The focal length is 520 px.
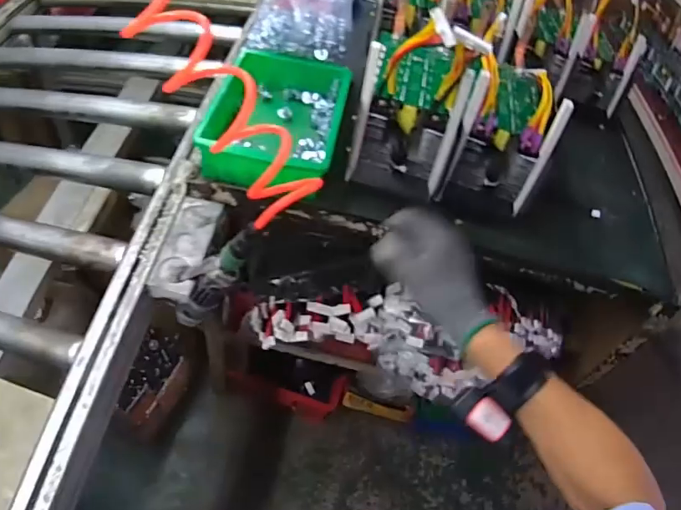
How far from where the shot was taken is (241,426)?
4.007ft

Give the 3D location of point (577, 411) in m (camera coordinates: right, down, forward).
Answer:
(0.214, 0.131, 0.402)

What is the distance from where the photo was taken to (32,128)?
1.485 m

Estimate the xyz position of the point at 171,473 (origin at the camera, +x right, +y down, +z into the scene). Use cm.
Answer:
(-39.9, 55.0, 114.6)

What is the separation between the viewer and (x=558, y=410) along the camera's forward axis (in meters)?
0.410

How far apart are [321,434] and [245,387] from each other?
0.233 metres

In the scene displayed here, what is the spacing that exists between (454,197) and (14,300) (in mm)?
757

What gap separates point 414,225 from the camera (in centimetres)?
51.5

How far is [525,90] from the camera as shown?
70.0 cm

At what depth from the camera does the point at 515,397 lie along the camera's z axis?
16.86 inches

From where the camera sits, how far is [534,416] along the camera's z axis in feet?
1.393

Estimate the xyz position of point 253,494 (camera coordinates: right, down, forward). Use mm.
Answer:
(-189, 583, 1141)

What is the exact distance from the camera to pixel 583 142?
35.77 inches

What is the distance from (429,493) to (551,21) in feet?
3.747

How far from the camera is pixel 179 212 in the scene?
662 mm
